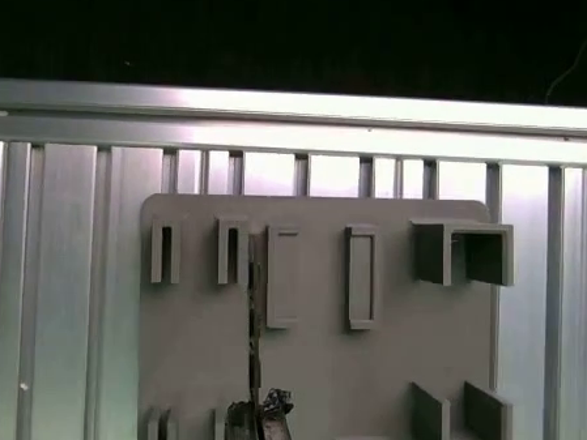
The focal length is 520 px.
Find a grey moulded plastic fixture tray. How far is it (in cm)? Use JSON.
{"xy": [375, 297], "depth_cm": 29.3}
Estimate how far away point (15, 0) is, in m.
1.090
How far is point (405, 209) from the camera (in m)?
0.308
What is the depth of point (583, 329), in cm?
31.6
